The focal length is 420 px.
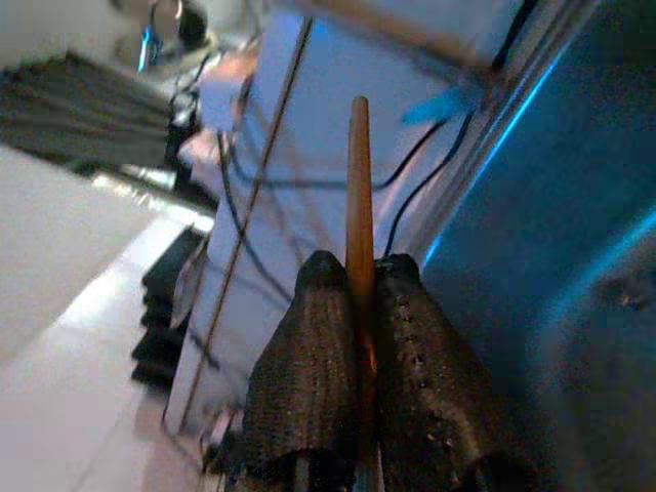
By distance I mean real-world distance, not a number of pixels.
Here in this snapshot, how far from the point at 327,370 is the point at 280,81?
0.415 meters

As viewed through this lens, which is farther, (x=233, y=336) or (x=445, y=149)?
(x=233, y=336)

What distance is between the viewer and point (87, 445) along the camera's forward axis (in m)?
0.836

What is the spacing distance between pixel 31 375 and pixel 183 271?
24.88 inches

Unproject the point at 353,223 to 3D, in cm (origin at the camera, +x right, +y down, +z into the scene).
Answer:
(0.6, -0.4, 10.2)

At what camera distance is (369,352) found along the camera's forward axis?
7.9cm

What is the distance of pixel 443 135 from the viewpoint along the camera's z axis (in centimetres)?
42.5

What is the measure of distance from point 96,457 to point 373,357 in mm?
987

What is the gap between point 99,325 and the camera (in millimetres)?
1044

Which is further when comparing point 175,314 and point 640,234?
point 175,314

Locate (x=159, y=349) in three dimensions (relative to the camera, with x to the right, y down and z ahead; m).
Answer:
(-0.359, 0.233, 0.858)

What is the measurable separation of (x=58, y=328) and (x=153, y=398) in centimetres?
30.3

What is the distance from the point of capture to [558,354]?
0.419 m

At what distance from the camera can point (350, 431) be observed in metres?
0.057

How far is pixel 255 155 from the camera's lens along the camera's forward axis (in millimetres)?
476

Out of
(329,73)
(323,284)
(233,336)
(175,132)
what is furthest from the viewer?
(233,336)

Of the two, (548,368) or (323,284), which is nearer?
(323,284)

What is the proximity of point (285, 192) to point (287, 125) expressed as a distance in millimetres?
85

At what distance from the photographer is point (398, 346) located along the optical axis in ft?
0.221

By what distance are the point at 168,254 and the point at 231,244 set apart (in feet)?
0.946

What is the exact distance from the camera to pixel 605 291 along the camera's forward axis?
0.391 m

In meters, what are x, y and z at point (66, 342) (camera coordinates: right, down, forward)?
(-0.637, 0.252, 0.978)

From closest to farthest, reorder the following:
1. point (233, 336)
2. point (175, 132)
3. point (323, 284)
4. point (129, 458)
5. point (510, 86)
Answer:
point (323, 284) → point (510, 86) → point (175, 132) → point (233, 336) → point (129, 458)
